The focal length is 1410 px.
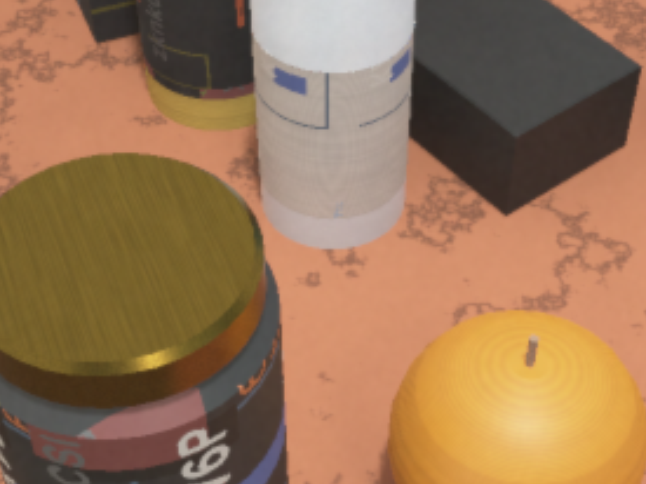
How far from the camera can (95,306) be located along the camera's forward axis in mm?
298

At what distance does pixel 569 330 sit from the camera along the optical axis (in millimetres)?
378

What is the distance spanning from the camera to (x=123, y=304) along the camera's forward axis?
0.298m

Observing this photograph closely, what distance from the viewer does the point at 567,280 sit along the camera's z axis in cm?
47.5

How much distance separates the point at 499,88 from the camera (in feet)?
1.590

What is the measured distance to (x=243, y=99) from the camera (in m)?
0.520

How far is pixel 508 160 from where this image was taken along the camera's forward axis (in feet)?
1.569

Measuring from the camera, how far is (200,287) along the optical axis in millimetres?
301
